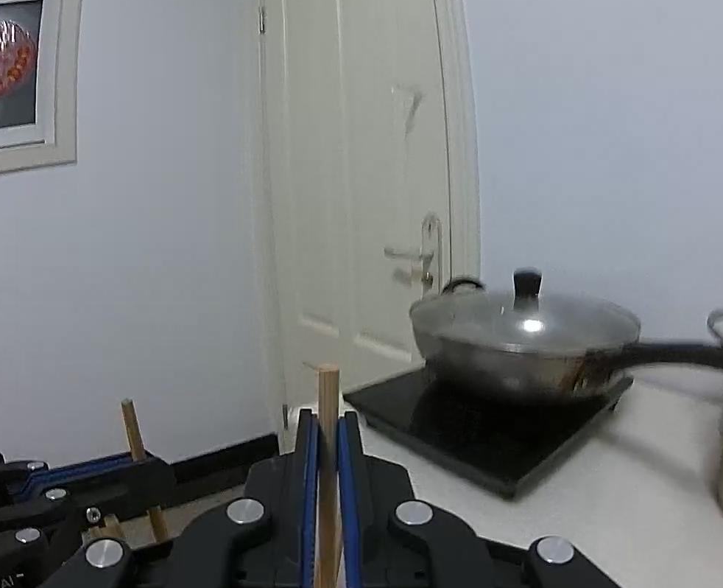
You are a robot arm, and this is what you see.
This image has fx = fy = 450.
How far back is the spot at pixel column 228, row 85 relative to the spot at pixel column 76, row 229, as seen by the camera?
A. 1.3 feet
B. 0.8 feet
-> B
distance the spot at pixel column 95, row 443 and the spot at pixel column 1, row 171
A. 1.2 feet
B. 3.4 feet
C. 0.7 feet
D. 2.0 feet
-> B
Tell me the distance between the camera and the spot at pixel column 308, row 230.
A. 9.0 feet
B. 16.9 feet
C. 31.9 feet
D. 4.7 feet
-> D
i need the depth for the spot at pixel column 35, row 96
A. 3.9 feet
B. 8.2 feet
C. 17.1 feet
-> A
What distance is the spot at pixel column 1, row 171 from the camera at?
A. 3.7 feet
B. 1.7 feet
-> A
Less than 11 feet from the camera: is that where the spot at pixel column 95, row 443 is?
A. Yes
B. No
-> A
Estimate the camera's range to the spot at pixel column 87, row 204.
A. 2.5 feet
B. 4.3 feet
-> B
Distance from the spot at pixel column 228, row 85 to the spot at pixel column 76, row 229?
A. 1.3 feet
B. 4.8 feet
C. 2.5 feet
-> C
